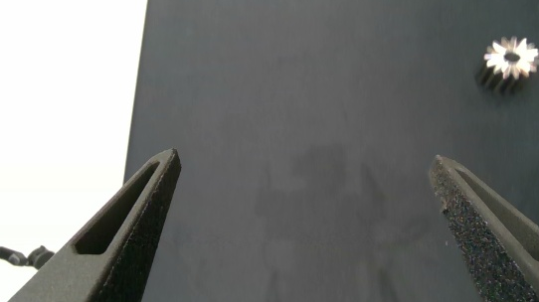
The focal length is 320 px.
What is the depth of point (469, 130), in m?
0.346
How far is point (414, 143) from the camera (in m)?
0.352
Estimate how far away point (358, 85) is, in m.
0.393
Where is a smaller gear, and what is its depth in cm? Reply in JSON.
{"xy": [511, 58], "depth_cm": 33.9}
